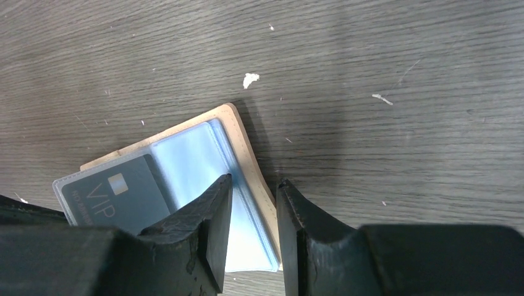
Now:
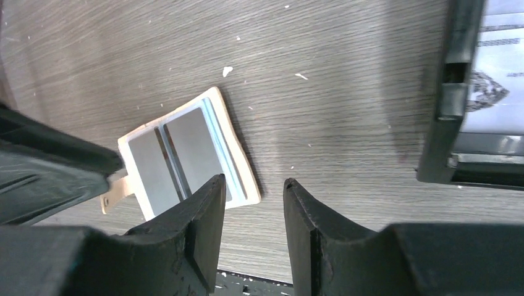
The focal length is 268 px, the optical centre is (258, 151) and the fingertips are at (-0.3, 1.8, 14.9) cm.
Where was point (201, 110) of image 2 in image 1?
[206, 137]
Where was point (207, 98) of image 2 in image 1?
[216, 120]
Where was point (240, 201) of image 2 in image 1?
[268, 265]
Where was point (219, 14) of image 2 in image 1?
out of view
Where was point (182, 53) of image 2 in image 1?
[173, 46]
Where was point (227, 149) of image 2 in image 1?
[251, 197]
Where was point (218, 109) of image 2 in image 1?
[236, 140]
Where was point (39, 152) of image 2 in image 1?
out of view
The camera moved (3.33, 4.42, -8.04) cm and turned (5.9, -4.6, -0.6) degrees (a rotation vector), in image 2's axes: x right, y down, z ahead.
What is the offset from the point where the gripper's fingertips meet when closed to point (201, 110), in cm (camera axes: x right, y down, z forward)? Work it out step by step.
Match in image 1: (206, 137)
Lens distortion: small
With the camera's turn undone = (206, 137) rotated by (-5.9, 4.6, 0.6) degrees = (228, 164)
Parallax in y = 164 - 110 = 54 px
Pixels from centre = 164 - 151 = 13 px
Depth = (focal length * move down - pixels from centre * move ahead) / parallax = (268 * 4.42 - 13 * (-8.04)) / 54 = (1184.56 - (-104.52)) / 54 = 1289.08 / 54 = 23.9 cm
Right of the camera = (x - centre x) * depth / focal length = (201 - 258) * 23.9 / 268 = -5.1 cm
Down from the camera = (y - centre y) * depth / focal length = (110 - 151) * 23.9 / 268 = -3.7 cm
From the fingertips = (right, down, depth) - fingertips = (-5.1, -3.7, 23.9) - (-0.3, 1.8, 14.9) = (-4.8, -5.5, 9.0) cm
Between the fingers? no
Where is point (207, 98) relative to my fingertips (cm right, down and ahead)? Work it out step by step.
Match in image 1: (216, 120)
Lens distortion: small
With the camera's turn undone = (216, 120) rotated by (-5.9, 4.6, 0.6) degrees = (238, 148)
Parallax in y = 148 - 98 = 50 px
Pixels from centre = 148 - 151 = -3 px
Depth = (focal length * move down - pixels from centre * move ahead) / parallax = (268 * 4.42 - (-3) * (-8.04)) / 50 = (1184.56 - 24.12) / 50 = 1160.44 / 50 = 23.2 cm
Right of the camera = (x - centre x) * depth / focal length = (207 - 258) * 23.2 / 268 = -4.4 cm
Down from the camera = (y - centre y) * depth / focal length = (98 - 151) * 23.2 / 268 = -4.6 cm
From the fingertips = (right, down, depth) - fingertips = (-4.4, -4.6, 23.2) - (-0.3, 1.8, 14.9) = (-4.1, -6.4, 8.3) cm
Between the fingers? no
